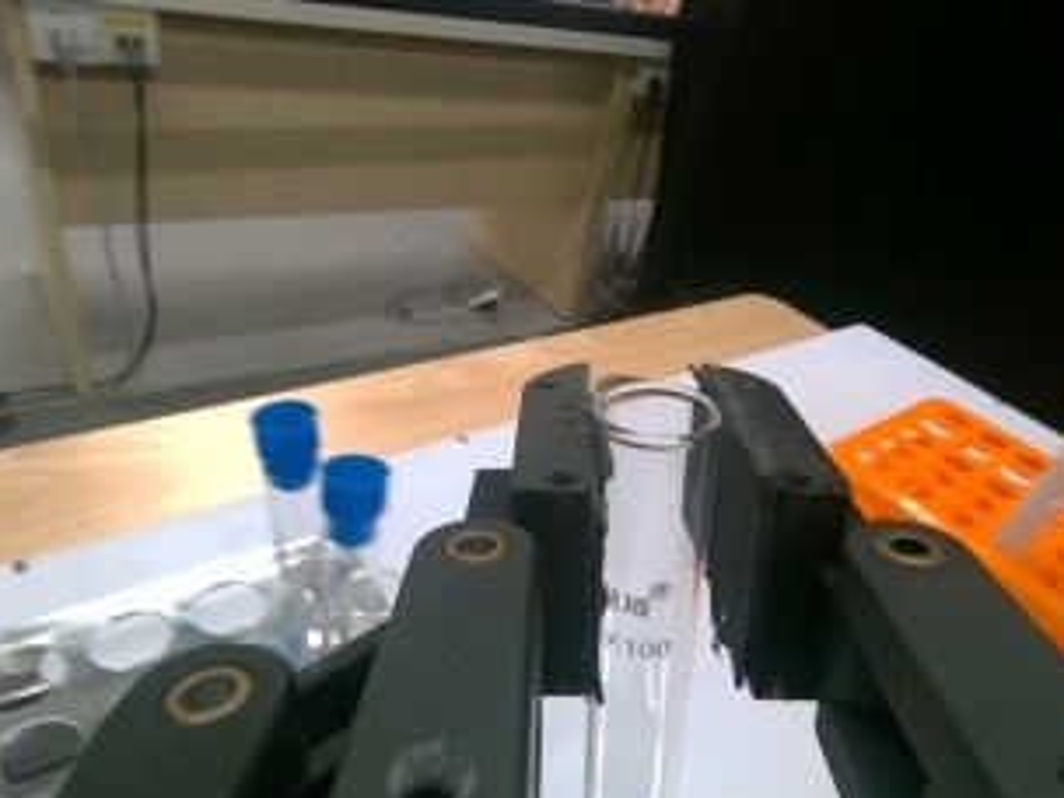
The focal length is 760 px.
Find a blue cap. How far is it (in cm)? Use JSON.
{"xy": [358, 474], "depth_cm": 18.2}
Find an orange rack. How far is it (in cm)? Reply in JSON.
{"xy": [939, 470], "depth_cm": 38.0}
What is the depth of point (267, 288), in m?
1.910
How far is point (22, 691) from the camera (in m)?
0.174
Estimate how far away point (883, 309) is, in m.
1.292
